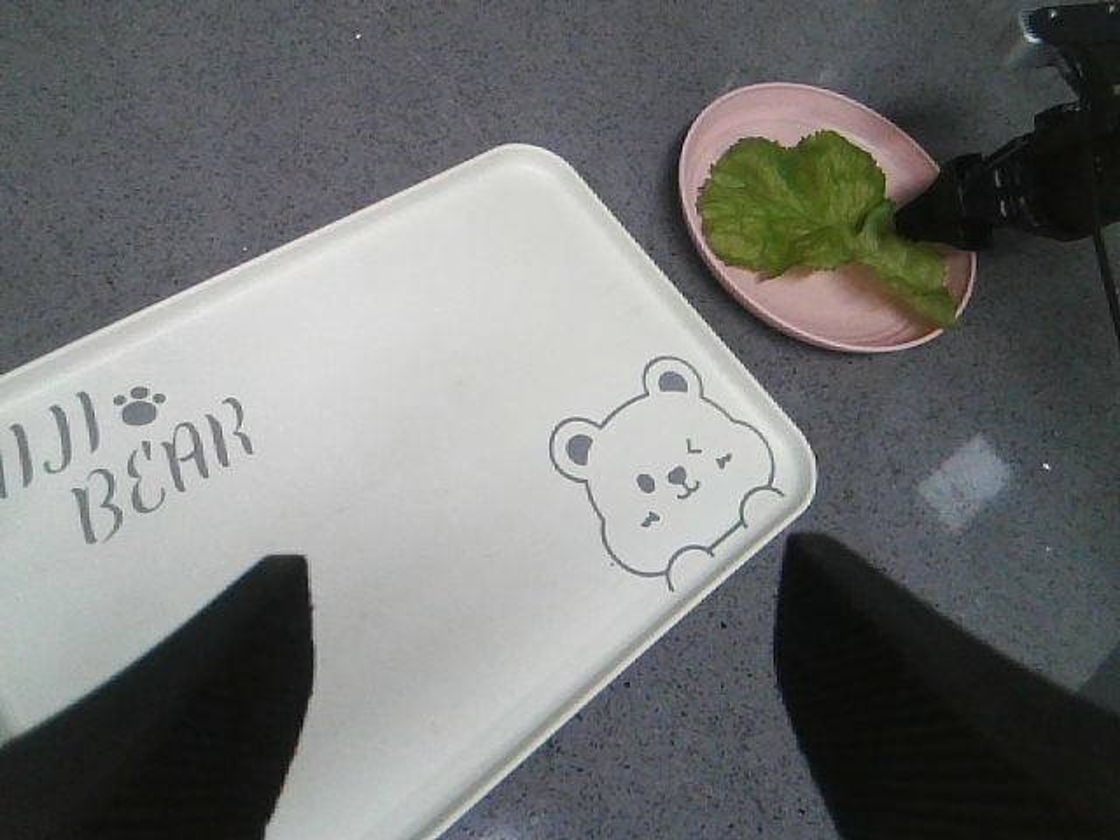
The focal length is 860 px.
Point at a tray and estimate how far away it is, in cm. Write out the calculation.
Position in the image: (452, 398)
Endpoints: (160, 305), (539, 742)
Size in pixels = sqrt((539 - 160)^2 + (742 - 305)^2) = 578 px
Physical size: about 27.1 cm
Distance from the camera = focal length * physical size / size in pixels = 860 * 27.1 / 578 = 40.3 cm
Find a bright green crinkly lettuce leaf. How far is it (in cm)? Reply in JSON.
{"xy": [811, 205], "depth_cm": 53.3}
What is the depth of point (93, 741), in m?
0.072
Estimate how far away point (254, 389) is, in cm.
41.9
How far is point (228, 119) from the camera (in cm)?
50.1
